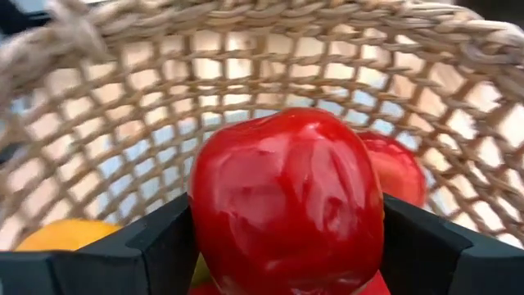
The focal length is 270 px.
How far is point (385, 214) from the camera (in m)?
0.084
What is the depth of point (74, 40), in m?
0.141
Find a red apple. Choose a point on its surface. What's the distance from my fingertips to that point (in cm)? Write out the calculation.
Where the fingertips would meet: pixel (285, 195), depth ~ 10.9 cm
Red apple: pixel (286, 192), depth ~ 8.0 cm
Forward = object depth - fingertip depth = 8.0 - 10.9 = -2.9 cm
Right of the fingertips ~ -0.3 cm
Down from the fingertips ~ -0.6 cm
Total distance = sqrt(forward**2 + right**2 + down**2) = sqrt((-2.9)**2 + (-0.3)**2 + (-0.6)**2) = 3.0 cm
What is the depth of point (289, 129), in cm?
8.6
